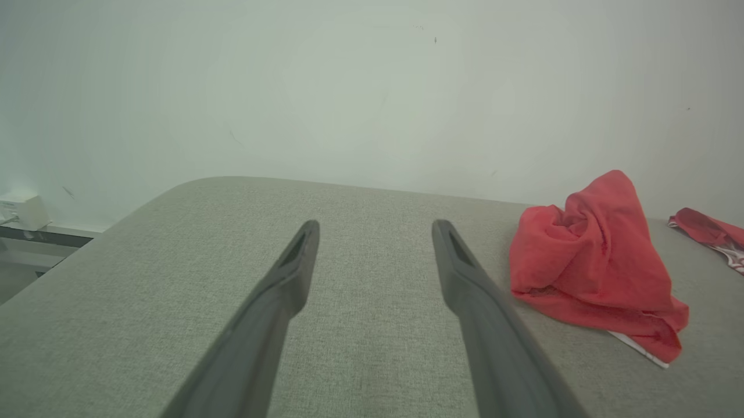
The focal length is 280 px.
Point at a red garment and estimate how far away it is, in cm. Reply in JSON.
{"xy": [590, 276], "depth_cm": 22.3}
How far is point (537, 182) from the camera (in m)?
0.64
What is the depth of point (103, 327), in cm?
20.9
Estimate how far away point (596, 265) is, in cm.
22.2
